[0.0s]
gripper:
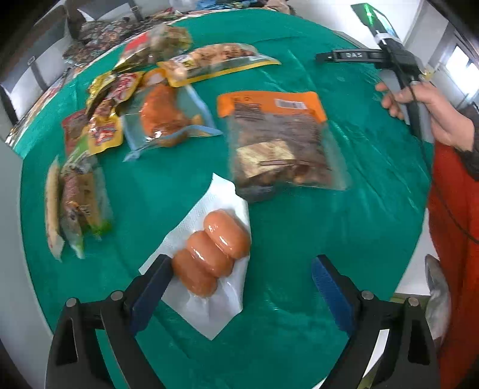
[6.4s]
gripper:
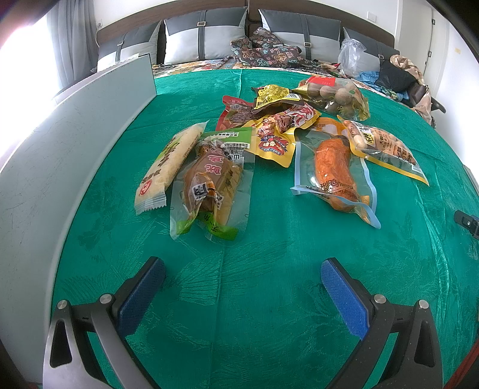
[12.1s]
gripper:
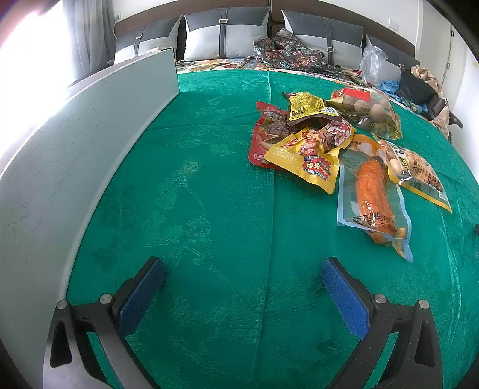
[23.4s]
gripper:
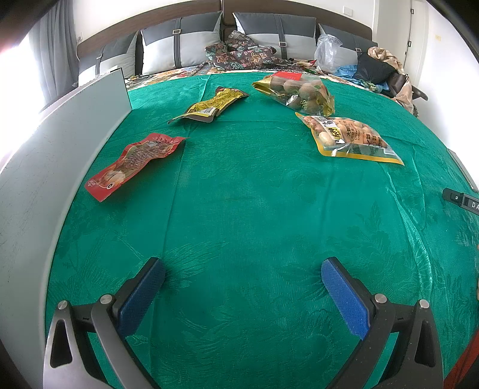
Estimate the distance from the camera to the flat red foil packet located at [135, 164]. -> Around 15.8cm.
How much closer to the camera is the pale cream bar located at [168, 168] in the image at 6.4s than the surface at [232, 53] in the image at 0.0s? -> 4.8cm.
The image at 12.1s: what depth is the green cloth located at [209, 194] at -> Around 14.8cm.
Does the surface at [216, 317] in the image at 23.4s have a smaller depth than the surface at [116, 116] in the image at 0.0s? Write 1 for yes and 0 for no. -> 1
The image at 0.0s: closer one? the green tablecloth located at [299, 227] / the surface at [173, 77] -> The green tablecloth located at [299, 227].
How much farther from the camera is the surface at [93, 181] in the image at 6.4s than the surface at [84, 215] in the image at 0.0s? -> 5.5cm.
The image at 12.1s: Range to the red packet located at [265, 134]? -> Around 18.1cm.
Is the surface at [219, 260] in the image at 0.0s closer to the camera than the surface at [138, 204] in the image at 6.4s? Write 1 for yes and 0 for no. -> 1
